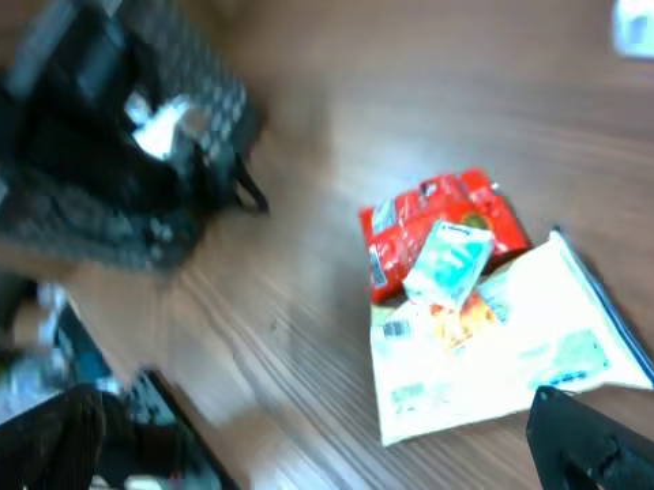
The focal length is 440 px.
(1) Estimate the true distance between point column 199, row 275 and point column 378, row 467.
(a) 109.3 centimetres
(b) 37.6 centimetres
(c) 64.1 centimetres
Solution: b
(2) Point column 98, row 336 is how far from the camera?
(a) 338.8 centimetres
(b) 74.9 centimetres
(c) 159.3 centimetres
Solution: b
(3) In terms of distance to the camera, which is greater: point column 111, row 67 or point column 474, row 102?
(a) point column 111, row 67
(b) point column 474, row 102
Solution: b
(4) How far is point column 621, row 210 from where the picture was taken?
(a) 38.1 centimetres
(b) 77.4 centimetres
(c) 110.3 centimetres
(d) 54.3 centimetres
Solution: a
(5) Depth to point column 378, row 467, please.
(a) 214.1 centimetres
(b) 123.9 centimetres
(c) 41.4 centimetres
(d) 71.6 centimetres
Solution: c
